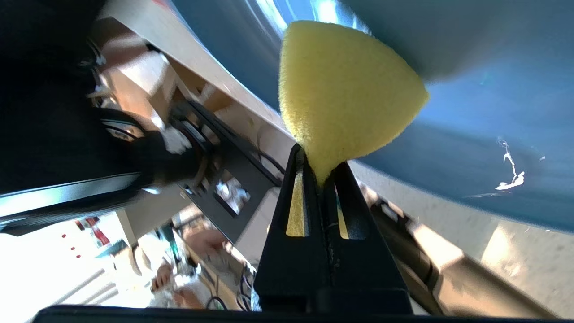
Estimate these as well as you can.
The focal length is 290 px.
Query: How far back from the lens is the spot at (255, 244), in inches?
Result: The camera is 16.4 inches from the spot at (255, 244).
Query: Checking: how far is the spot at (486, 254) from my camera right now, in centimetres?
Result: That's 21.3 centimetres.
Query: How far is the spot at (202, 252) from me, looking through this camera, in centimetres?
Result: Looks like 170.0 centimetres.
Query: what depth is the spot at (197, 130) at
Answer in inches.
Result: I'd estimate 16.5 inches.
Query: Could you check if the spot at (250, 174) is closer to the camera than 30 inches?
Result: Yes
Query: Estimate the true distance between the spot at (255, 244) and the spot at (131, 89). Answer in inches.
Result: Roughly 85.0 inches in a straight line.
